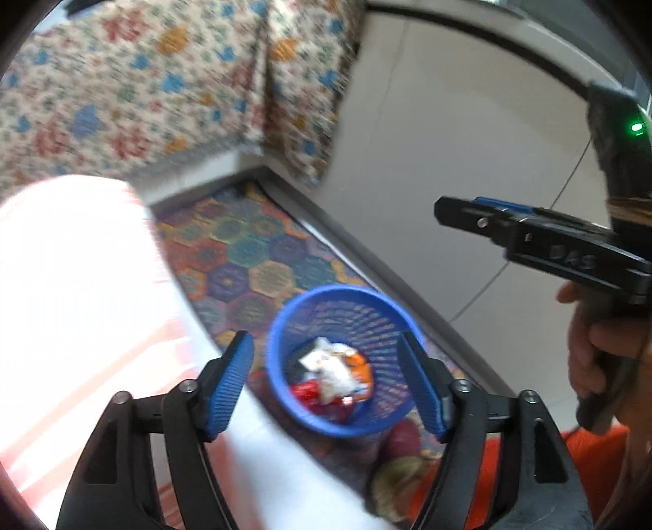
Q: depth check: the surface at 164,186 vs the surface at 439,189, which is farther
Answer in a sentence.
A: It would be the surface at 164,186.
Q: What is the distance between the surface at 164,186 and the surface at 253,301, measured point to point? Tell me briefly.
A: Best guess: 50.2 cm.
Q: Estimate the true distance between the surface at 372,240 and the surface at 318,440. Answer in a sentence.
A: It comes to 54.3 cm.
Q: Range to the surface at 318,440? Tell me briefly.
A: Roughly 47.2 cm.
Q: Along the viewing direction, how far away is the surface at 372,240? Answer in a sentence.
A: The surface at 372,240 sits about 70.9 cm away.
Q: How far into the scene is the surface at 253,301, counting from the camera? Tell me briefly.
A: About 66.9 cm.
